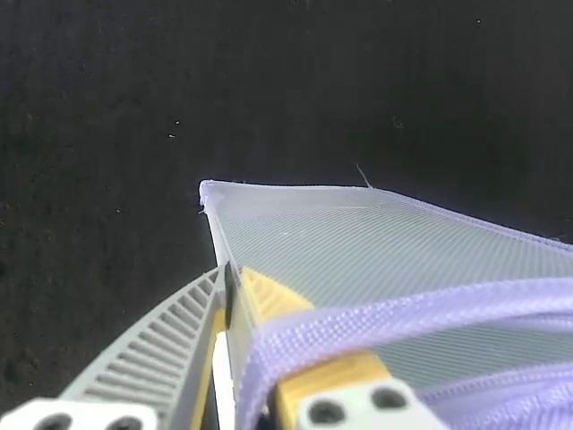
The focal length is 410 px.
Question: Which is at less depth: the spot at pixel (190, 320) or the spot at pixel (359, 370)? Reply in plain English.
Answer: The nearer one is the spot at pixel (359, 370).

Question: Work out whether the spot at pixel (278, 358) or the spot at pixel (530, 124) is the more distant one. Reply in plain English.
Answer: It would be the spot at pixel (530, 124).

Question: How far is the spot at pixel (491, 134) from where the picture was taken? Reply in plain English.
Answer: About 313 millimeters.

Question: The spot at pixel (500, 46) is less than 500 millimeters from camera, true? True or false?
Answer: True.

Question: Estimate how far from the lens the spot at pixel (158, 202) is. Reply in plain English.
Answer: 276 millimeters, roughly.

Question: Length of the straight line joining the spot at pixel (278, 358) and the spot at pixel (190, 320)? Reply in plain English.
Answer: Best guess: 31 millimeters.

